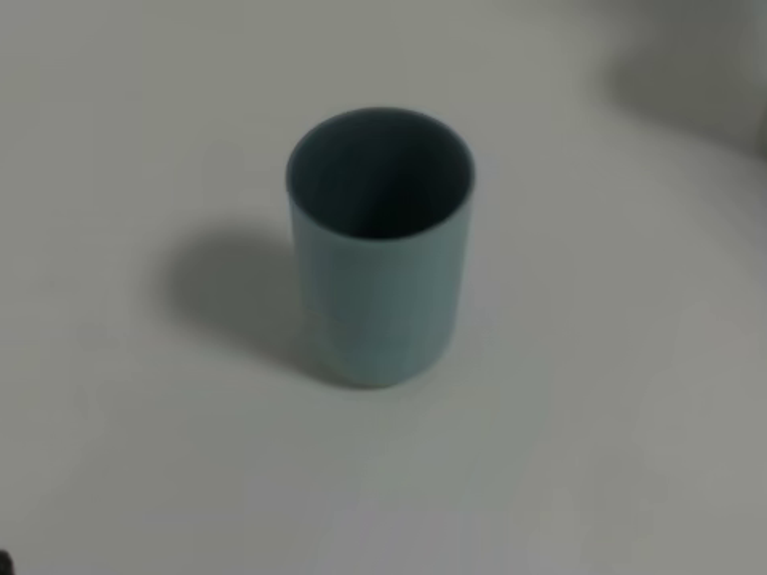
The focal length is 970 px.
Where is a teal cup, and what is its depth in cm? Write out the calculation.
Position in the image: (381, 179)
Edge pixels: (380, 109), (380, 385)
Size in pixels = 385 - 109 = 276 px
Actual size ≈ 10.6 cm
Depth = focal length * actual size / size in pixels = 970 * 10.6 / 276 = 37.3 cm
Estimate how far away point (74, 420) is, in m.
0.383
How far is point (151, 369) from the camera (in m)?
0.395
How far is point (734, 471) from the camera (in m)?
0.362
